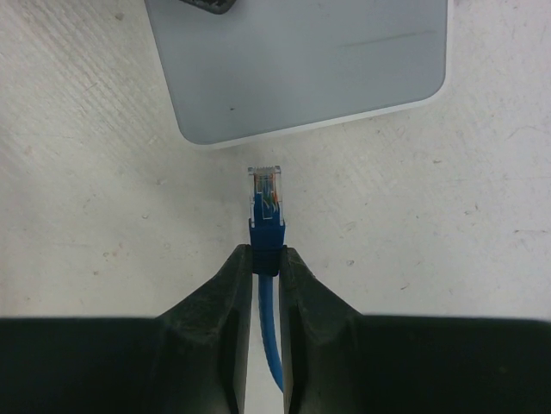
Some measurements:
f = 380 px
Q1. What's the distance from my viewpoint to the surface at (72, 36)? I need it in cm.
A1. Around 12.9 cm.

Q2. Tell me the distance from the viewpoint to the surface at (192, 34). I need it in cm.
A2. Around 11.6 cm.

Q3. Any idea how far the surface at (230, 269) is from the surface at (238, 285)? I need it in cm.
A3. The distance is about 1.4 cm.

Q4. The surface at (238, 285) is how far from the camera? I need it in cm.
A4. Looks like 9.8 cm.

